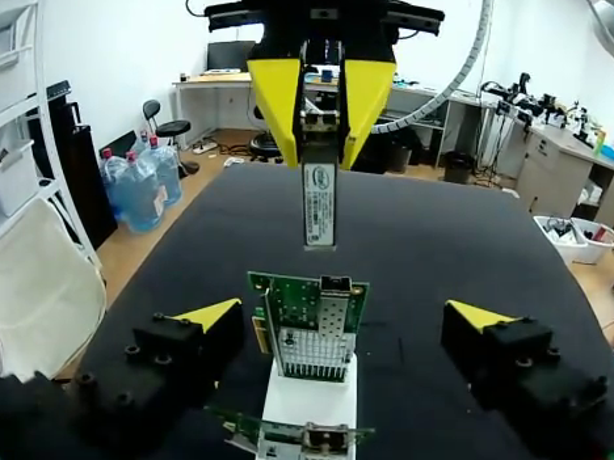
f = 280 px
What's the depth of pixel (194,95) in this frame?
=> 101.0 inches.
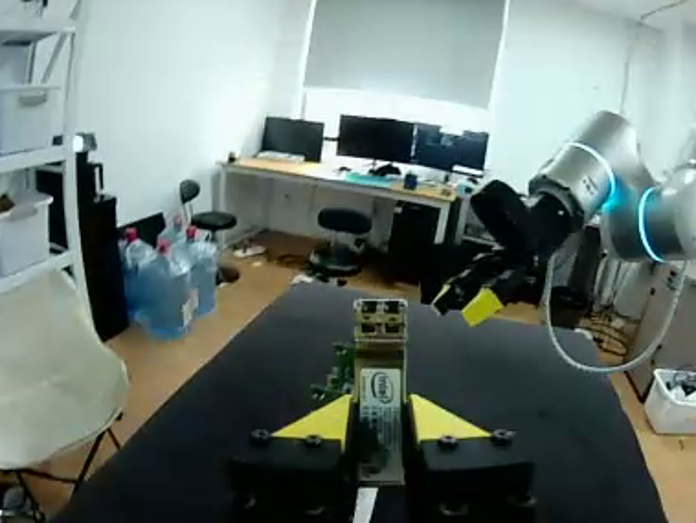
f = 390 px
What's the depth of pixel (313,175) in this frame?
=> 107.1 inches.
